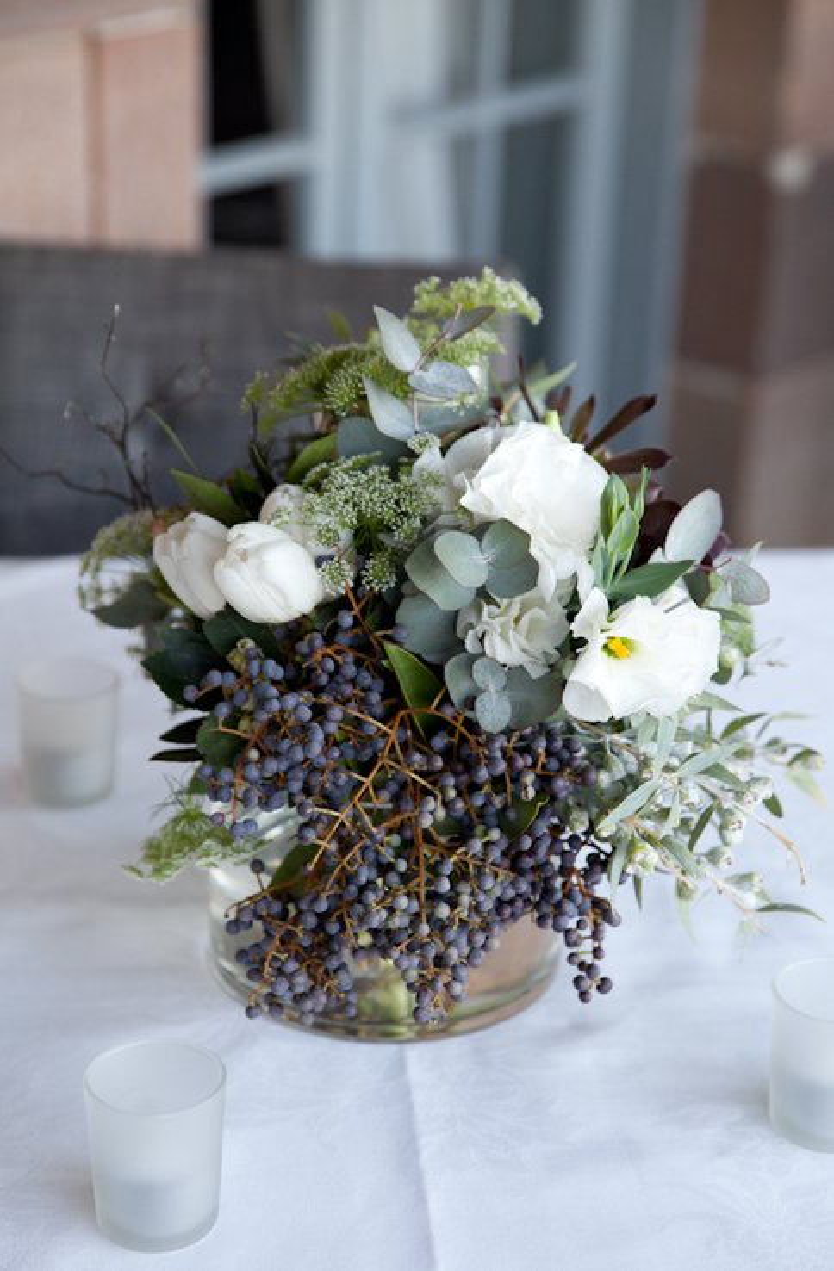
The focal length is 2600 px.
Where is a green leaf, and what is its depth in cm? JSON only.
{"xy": [414, 679], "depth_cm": 104.1}
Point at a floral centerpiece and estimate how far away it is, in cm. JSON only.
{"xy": [443, 669], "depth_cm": 105.4}
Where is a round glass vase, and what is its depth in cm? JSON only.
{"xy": [379, 975], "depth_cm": 111.6}
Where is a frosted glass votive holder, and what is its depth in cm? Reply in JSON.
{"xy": [155, 1142], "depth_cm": 97.8}
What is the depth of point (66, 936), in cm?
120.0
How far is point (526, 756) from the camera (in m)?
1.04
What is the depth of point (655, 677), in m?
1.01
